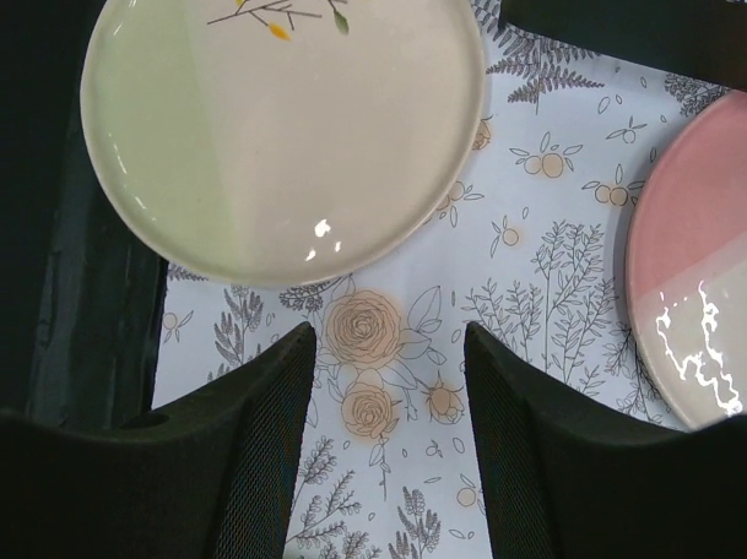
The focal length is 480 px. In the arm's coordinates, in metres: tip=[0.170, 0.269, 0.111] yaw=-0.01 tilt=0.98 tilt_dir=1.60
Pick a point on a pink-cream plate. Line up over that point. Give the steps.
Pink-cream plate: pixel (707, 234)
Going straight down, the gripper lands at: (401, 328)
Error right in the picture ≈ 0.149 m
Error up in the picture ≈ 0.045 m
Picture right, in the arm's axes = (cos(yaw), sin(yaw)) = (cos(-0.01), sin(-0.01)) = (1.000, -0.010)
Picture up, in the arm's axes = (-sin(yaw), cos(yaw)) = (0.010, 1.000)
Move = error right × picture right + error up × picture up = 0.149 × (1.000, -0.010) + 0.045 × (0.010, 1.000) = (0.149, 0.044) m
New position = tip + move = (0.170, 0.269) + (0.149, 0.044) = (0.319, 0.313) m
Distance to move = √(0.149² + 0.044²) = 0.155 m
Already lined up (within 0.02 m)? 0.155 ≥ 0.02, so no
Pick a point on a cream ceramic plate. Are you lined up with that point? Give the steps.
Cream ceramic plate: pixel (282, 119)
Going straight down, the gripper lands at: (401, 328)
Error right in the picture ≈ -0.063 m
Error up in the picture ≈ 0.110 m
Picture right, in the arm's axes = (cos(yaw), sin(yaw)) = (cos(-0.01), sin(-0.01)) = (1.000, -0.010)
Picture up, in the arm's axes = (-sin(yaw), cos(yaw)) = (0.010, 1.000)
Move = error right × picture right + error up × picture up = -0.063 × (1.000, -0.010) + 0.110 × (0.010, 1.000) = (-0.062, 0.111) m
New position = tip + move = (0.170, 0.269) + (-0.062, 0.111) = (0.108, 0.380) m
Distance to move = √((-0.062)² + 0.111²) = 0.127 m
Lined up (within 0.02 m)? 0.127 ≥ 0.02, so no
